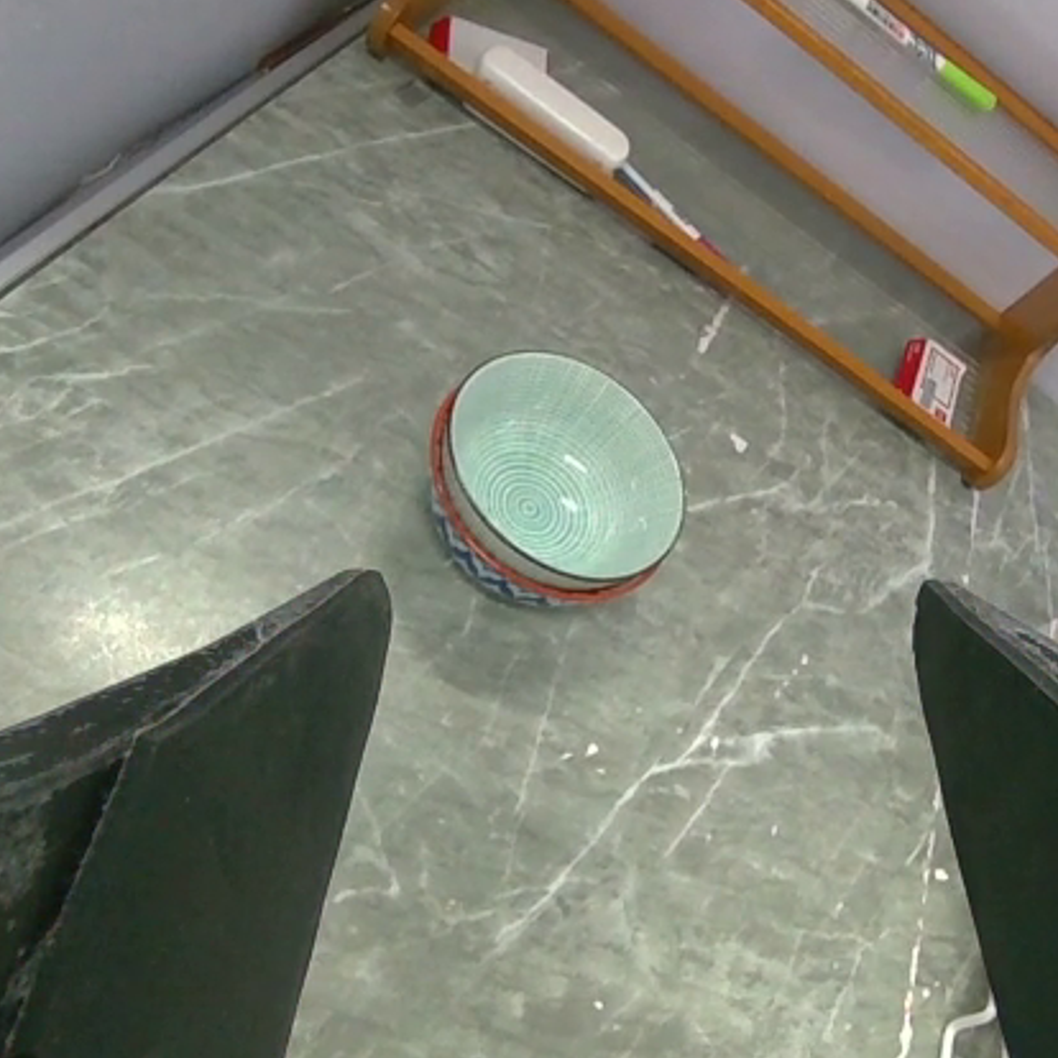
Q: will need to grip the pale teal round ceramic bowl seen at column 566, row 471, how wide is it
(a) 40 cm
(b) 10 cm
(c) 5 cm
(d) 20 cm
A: (b)
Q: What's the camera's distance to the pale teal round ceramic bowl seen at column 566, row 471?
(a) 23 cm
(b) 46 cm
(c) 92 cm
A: (b)
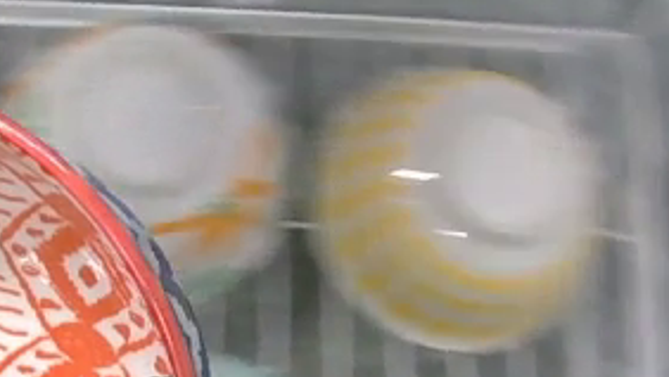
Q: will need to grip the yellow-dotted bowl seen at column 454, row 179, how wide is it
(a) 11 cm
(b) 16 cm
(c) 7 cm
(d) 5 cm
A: (a)
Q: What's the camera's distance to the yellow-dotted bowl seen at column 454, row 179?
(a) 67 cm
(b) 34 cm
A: (b)
